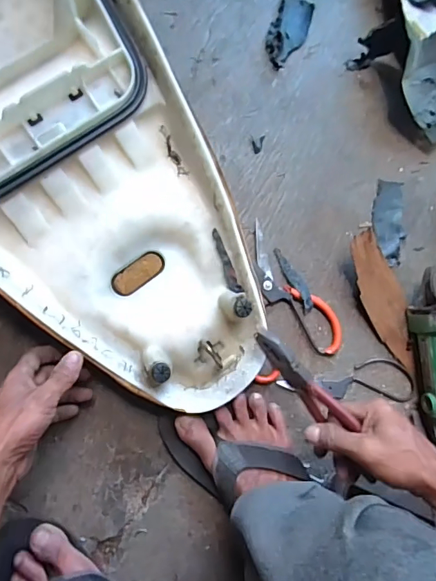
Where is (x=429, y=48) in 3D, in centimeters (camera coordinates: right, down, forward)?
(27.6, -31.7, 59.6)

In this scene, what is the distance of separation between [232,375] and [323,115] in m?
0.374

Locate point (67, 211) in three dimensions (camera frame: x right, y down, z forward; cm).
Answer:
(-17.0, -8.9, 51.0)

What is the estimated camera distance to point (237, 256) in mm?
540

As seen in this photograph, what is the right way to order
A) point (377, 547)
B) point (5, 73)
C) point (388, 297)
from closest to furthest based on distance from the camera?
point (377, 547) → point (5, 73) → point (388, 297)

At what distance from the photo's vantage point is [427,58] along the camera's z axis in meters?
0.601

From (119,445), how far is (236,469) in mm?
141

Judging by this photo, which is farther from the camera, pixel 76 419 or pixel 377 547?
pixel 76 419

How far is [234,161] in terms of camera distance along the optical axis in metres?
0.602

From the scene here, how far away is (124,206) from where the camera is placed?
525 millimetres

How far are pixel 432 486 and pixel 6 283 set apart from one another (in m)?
0.455

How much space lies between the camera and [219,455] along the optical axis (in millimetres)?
525

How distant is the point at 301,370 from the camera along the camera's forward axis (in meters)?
0.497

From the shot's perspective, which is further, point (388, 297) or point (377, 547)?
point (388, 297)

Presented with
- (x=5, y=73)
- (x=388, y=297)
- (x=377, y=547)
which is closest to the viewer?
(x=377, y=547)

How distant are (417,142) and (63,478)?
0.633 m

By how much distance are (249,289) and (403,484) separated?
247 mm

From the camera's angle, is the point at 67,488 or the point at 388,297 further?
the point at 388,297

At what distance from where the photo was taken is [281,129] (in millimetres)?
615

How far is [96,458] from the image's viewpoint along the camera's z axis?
1.793 feet

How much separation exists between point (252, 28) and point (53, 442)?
59.4 cm

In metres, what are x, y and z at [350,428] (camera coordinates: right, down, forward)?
(0.135, 0.140, 0.478)

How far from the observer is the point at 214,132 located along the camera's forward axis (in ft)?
1.973
